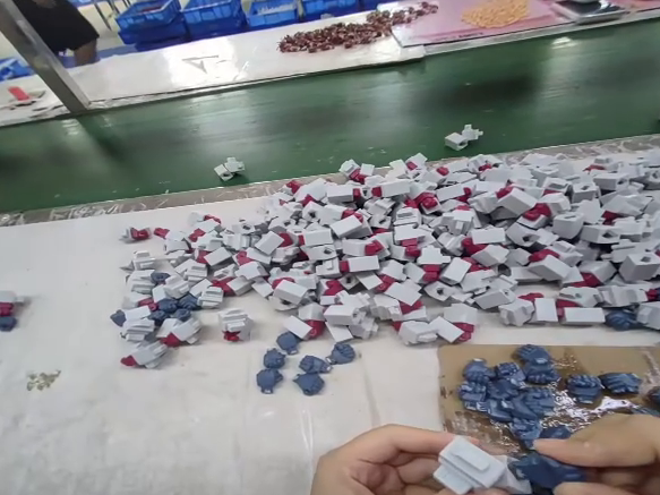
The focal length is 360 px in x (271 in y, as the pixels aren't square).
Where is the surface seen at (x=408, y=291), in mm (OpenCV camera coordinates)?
(59, 47, 281)

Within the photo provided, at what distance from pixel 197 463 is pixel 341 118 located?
77.1 centimetres

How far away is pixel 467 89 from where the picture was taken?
2.616ft

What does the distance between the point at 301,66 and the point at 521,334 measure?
0.735 m

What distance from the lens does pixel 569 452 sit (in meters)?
0.131

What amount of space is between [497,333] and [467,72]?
0.725 m

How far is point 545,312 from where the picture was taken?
0.281 metres

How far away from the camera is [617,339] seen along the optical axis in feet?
0.906

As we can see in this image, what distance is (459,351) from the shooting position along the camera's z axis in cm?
27.3

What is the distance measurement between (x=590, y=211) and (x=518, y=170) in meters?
0.091

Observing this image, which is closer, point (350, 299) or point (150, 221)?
point (350, 299)

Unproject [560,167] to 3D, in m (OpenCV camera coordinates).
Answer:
(0.209, -0.093, 0.371)

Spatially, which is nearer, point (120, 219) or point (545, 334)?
point (545, 334)

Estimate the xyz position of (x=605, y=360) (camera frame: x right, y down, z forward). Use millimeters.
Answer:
(194, 108, 262)

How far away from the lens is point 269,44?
2.947 feet

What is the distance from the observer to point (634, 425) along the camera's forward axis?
0.412 ft

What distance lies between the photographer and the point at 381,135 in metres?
0.802

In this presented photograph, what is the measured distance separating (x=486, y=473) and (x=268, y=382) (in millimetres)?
166

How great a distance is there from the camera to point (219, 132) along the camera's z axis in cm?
73.7

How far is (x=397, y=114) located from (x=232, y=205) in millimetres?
505
